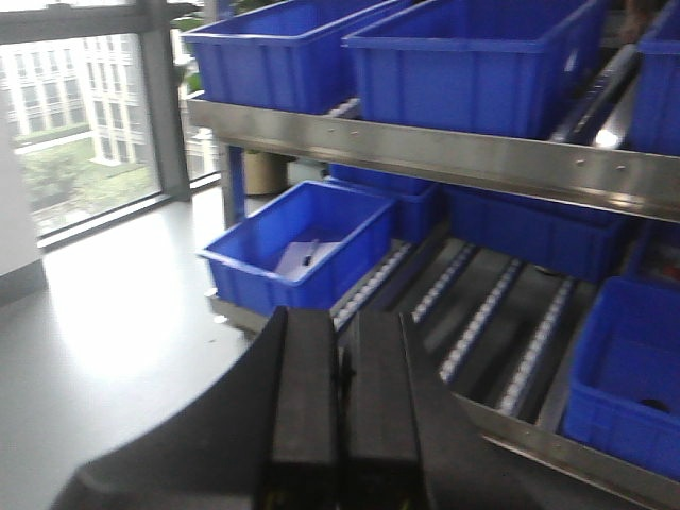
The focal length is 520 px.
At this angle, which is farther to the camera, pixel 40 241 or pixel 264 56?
pixel 40 241

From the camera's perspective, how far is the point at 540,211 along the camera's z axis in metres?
1.435

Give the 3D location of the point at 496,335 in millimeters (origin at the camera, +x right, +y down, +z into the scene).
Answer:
(473, 290, 1474)

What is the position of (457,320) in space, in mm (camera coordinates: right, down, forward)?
(373, 255, 1511)

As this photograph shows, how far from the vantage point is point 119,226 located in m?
2.529

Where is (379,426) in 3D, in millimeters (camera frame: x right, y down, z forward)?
(8, 29, 79)

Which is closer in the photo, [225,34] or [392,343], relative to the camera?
[392,343]

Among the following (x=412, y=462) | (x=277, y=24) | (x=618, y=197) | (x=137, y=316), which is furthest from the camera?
(x=137, y=316)

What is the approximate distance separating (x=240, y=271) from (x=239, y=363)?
1224 millimetres

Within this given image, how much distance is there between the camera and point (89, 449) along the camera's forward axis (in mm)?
1385

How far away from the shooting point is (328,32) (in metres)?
1.041

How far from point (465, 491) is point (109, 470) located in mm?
42

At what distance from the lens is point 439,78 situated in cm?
88.5

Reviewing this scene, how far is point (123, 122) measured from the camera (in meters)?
2.545

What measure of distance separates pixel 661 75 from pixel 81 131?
227.4cm

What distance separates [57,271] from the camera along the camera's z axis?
7.168 feet

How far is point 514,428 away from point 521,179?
1.737ft

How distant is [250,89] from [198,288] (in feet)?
3.678

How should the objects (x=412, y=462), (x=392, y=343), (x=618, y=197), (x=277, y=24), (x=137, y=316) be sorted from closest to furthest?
(x=412, y=462), (x=392, y=343), (x=618, y=197), (x=277, y=24), (x=137, y=316)

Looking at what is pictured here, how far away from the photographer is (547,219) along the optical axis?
1.424m

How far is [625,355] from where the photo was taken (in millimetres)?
1206

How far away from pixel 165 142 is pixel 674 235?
2186mm

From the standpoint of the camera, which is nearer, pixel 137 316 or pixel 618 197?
pixel 618 197
